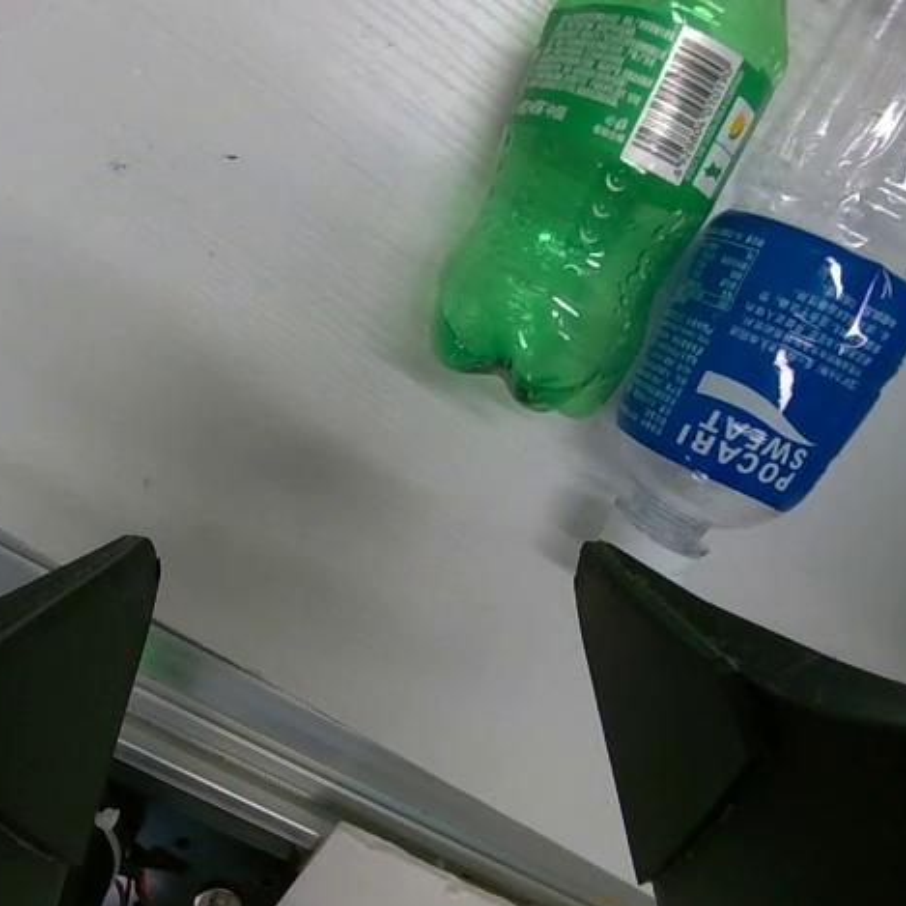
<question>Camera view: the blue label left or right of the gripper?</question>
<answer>right</answer>
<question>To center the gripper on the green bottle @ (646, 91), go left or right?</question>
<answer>right</answer>
